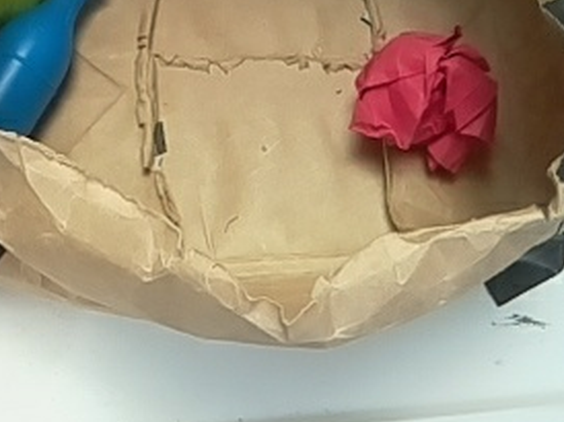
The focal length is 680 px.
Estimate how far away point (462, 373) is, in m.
0.286
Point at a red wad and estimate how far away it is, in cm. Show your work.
Location: (427, 95)
Edges: (367, 62), (495, 123)
Apparent size = sqrt((495 - 367)^2 + (123 - 62)^2) = 142 px
Actual size ≈ 5.5 cm
Distance from the camera = focal length * actual size / apparent size = 680 * 5.5 / 142 = 26.3 cm
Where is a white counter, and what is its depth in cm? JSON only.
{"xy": [239, 404], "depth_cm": 28.7}
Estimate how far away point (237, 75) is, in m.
0.300
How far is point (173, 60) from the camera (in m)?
0.300
